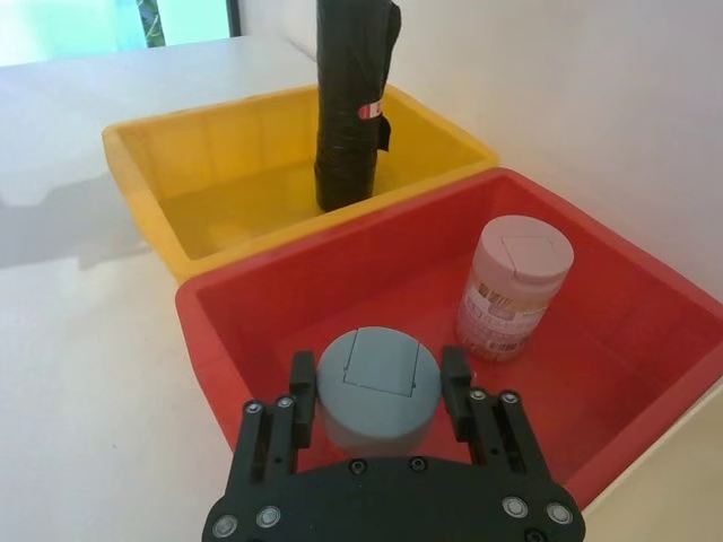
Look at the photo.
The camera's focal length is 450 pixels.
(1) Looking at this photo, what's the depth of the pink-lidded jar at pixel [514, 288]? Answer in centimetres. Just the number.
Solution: 22.5
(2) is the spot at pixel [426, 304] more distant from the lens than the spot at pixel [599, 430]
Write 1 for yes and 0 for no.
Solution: 1
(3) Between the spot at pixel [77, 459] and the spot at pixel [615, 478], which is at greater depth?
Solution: spot at pixel [77, 459]
